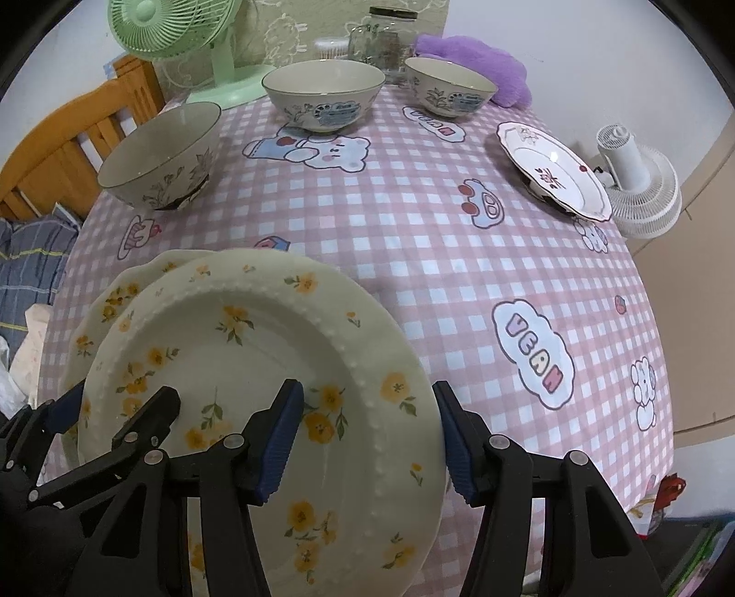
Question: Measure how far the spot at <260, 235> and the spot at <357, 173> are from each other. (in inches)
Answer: Roughly 4.2 in.

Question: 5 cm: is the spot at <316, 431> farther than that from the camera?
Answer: yes

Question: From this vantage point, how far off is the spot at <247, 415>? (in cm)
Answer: The spot at <247, 415> sits about 12.2 cm away.

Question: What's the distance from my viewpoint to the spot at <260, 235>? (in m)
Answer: Close to 0.203 m.

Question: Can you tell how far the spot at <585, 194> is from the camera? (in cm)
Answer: 26.6 cm, roughly.

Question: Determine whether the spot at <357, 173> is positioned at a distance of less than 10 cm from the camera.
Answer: no

